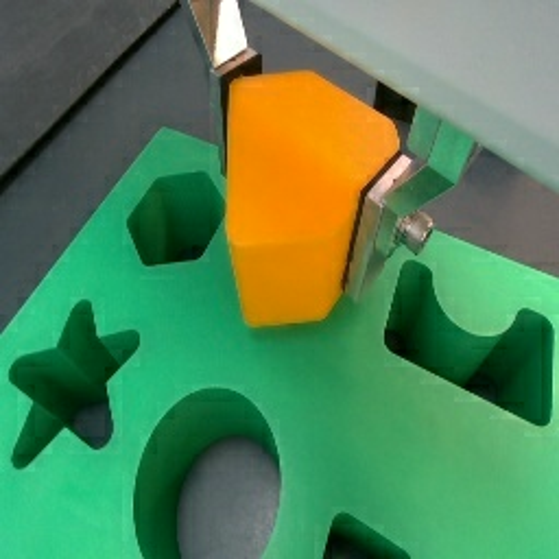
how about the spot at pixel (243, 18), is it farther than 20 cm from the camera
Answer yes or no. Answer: Yes.
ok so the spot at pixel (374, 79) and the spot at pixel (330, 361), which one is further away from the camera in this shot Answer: spot at pixel (374, 79)
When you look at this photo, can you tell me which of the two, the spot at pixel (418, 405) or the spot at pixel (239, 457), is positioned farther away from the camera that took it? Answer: spot at pixel (239, 457)
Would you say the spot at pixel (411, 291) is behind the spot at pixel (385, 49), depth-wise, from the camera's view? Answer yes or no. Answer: Yes.
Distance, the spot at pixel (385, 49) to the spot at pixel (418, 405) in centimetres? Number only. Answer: 9.6
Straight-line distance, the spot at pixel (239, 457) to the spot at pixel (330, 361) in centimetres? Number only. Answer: 6.5
